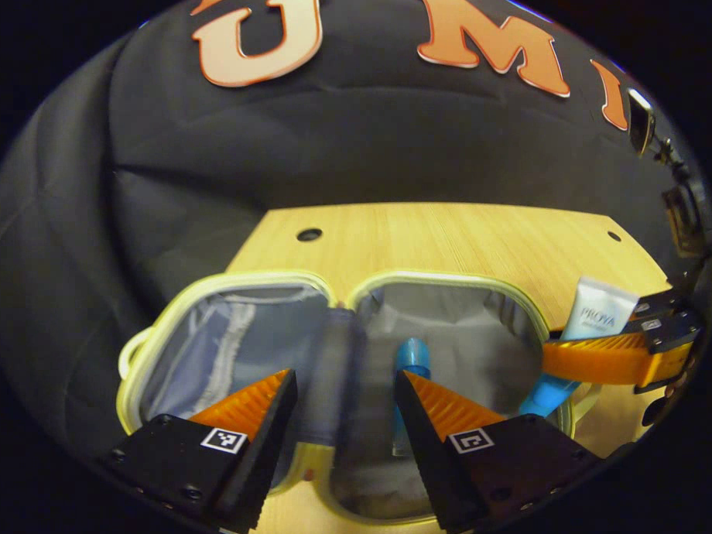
The distance from the camera to the blue bottle at (411, 361) is 22.1 centimetres.
The Euclidean distance from the dark blurred bottle at (333, 373) to the blue bottle at (411, 361) measures 7.8 centimetres.
Measured from the camera, the dark blurred bottle at (333, 373) is 19.5 centimetres away.
The spot at pixel (487, 347) and the spot at pixel (196, 336) are 37.2 centimetres apart.
